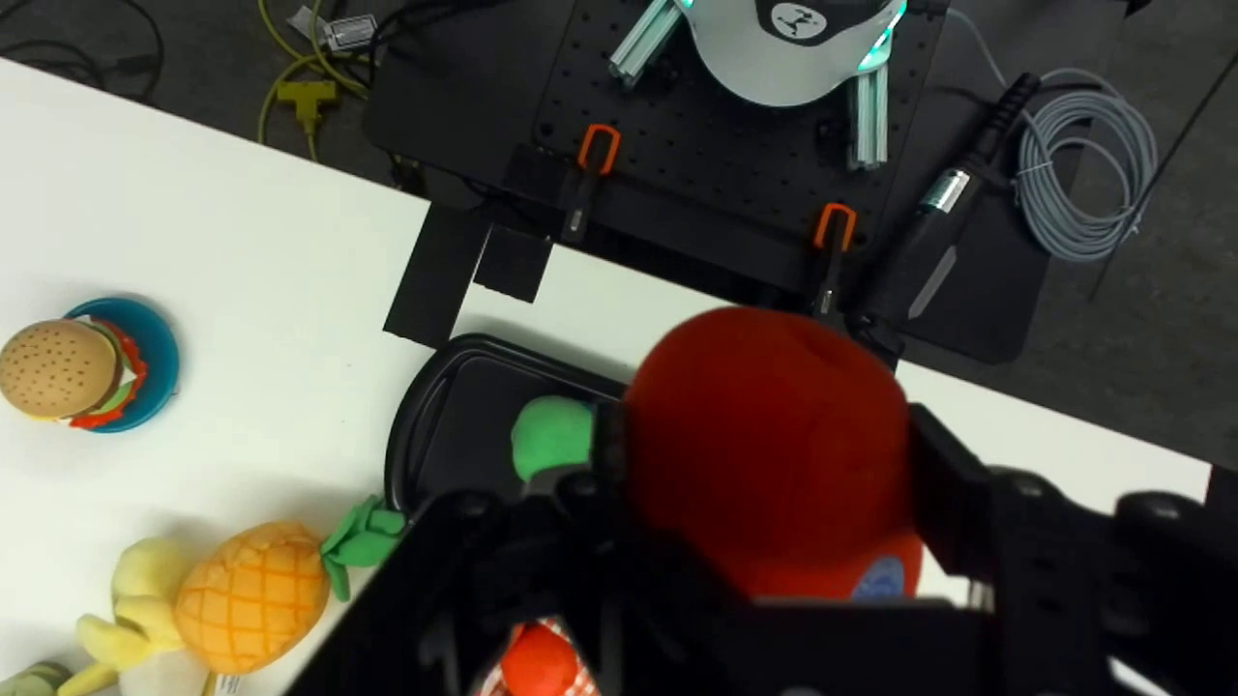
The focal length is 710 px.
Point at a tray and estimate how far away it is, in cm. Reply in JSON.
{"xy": [463, 425], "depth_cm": 54.6}
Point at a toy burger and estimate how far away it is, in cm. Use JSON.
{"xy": [58, 370], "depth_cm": 47.0}
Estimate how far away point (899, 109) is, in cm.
61.6
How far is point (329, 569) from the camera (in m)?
0.493
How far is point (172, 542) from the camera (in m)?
0.513
